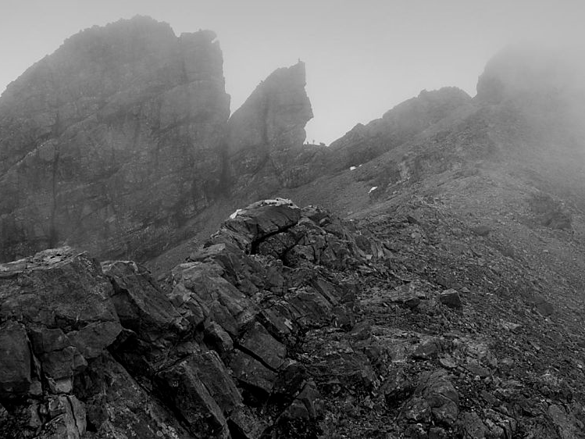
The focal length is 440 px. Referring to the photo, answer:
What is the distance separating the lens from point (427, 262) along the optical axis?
28.5 m

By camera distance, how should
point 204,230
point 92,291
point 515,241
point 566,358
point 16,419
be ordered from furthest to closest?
point 204,230 → point 515,241 → point 566,358 → point 92,291 → point 16,419

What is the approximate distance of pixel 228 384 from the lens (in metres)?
15.5

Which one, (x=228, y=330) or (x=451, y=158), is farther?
(x=451, y=158)

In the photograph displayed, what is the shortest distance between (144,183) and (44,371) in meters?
63.2

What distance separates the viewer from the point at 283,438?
15.0 meters

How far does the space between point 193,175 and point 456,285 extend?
57.8 m

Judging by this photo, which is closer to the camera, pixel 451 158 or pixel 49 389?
pixel 49 389

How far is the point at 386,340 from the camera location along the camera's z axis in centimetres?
1958

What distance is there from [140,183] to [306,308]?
2304 inches

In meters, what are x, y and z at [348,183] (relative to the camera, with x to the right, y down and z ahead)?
(8.50, -5.49, 65.93)

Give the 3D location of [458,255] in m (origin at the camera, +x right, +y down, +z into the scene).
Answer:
(11.50, 2.51, 30.08)

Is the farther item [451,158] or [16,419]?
[451,158]

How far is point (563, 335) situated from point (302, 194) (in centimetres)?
4874

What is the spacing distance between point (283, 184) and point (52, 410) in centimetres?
6354

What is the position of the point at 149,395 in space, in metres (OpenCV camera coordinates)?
(-4.66, 5.75, 14.28)

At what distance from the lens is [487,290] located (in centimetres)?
2672

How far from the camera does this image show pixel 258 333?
18152 millimetres

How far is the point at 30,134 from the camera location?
70.8 meters

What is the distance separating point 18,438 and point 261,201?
19.1 meters

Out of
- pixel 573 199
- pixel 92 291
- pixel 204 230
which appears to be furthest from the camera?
pixel 204 230

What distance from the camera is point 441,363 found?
18.3 meters

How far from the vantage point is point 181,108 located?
75784 mm
